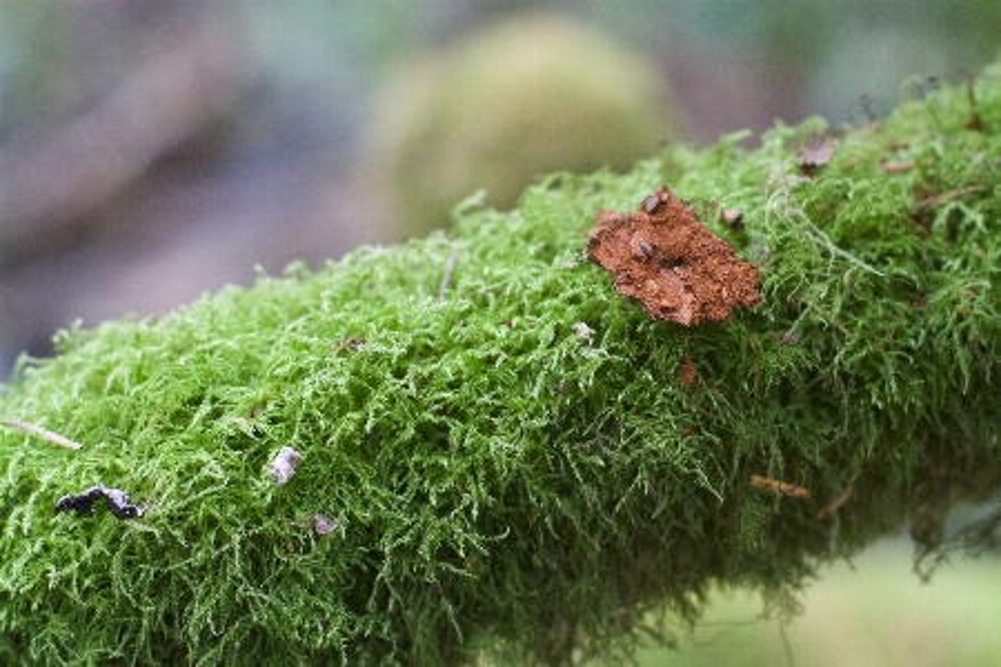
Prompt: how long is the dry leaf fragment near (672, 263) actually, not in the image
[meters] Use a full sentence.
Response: In real life, the dry leaf fragment near (672, 263) is about 0.030 m long.

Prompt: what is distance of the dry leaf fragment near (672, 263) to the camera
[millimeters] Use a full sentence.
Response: Seen from the camera, the dry leaf fragment near (672, 263) lies at a depth of 209 mm.

